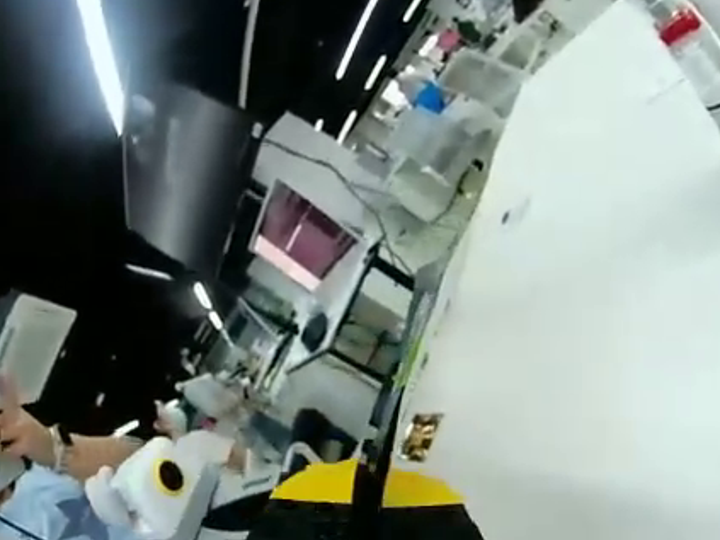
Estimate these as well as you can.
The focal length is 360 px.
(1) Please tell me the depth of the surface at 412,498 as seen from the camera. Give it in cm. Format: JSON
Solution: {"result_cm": 7.7}
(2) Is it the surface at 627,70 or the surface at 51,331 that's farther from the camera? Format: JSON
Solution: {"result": "surface at 51,331"}
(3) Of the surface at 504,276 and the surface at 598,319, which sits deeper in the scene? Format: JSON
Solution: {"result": "surface at 504,276"}
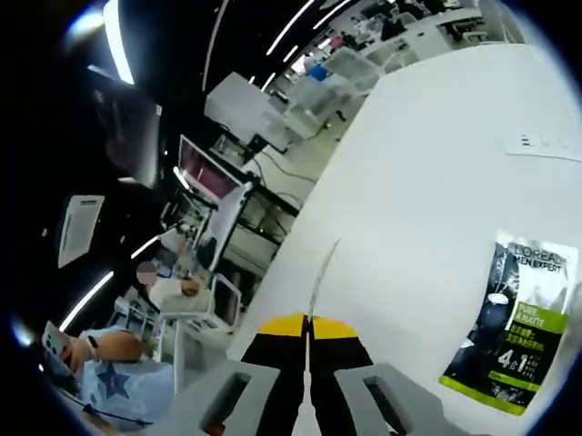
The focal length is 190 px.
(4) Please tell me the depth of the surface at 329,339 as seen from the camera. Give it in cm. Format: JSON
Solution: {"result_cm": 8.0}
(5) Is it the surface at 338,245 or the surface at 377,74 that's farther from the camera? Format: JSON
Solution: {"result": "surface at 377,74"}
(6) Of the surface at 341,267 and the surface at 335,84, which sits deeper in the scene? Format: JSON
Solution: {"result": "surface at 335,84"}
